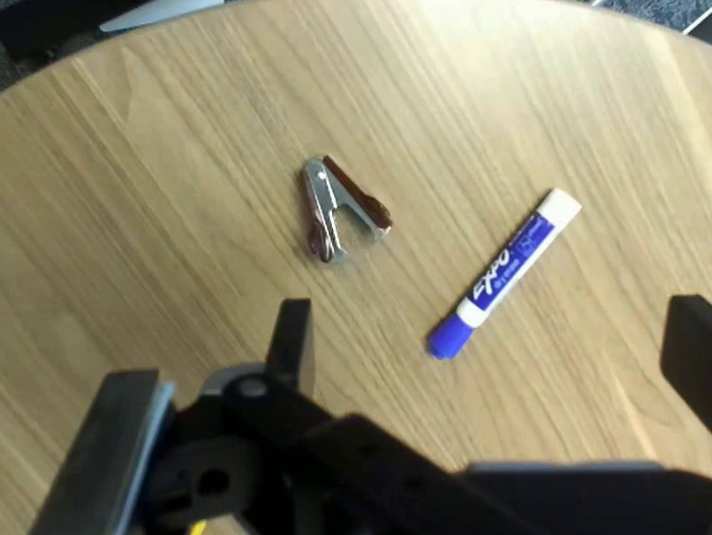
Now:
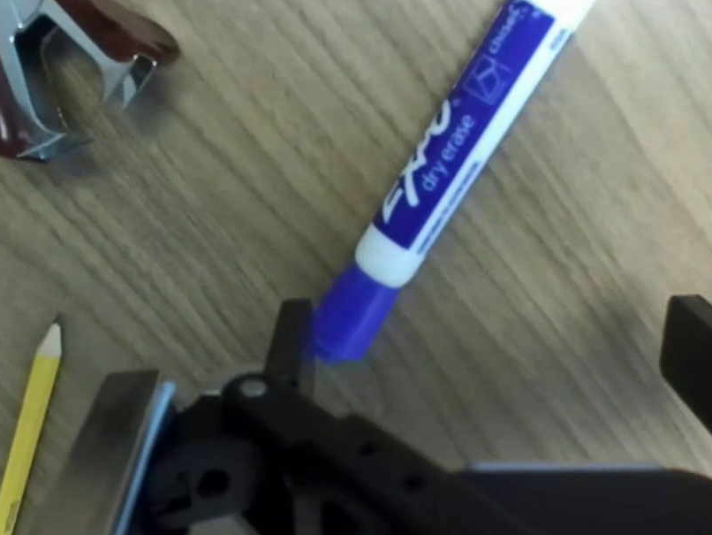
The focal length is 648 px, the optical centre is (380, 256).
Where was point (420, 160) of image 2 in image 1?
[494, 274]
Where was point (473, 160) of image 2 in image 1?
[516, 277]
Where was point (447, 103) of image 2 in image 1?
[507, 252]
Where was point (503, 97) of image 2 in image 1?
[531, 254]
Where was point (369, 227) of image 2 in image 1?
[464, 298]
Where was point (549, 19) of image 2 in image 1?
[552, 225]
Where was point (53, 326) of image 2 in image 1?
hidden
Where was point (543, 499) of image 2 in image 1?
on the gripper
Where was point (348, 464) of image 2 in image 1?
on the gripper
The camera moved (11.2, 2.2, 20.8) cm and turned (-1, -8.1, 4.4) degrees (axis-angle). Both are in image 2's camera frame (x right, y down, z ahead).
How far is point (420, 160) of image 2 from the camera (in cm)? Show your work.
Same point in image 1: (494, 274)
Lens distortion: small
Corrected for the turn = (494, 274) rotated by (1, 8.1, -4.4) degrees = (592, 250)
Shift in x = 592 - 420 = 172 px
Pixels from centre = 592 - 380 = 212 px
Depth = (focal length * move right - pixels from centre * move ahead) / shift = (648 * 11.2 - 212 * 20.8) / 172 = (7257.6 - 4409.6) / 172 = 2848 / 172 = 16.6 cm
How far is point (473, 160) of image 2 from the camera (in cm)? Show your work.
Same point in image 1: (516, 277)
Lens distortion: small
Corrected for the turn = (516, 277) rotated by (1, 8.1, -4.4) degrees = (616, 252)
Shift in x = 616 - 473 = 143 px
Pixels from centre = 616 - 380 = 236 px
Depth = (focal length * move right - pixels from centre * move ahead) / shift = (648 * 11.2 - 236 * 20.8) / 143 = (7257.6 - 4908.8) / 143 = 2348.8 / 143 = 16.4 cm
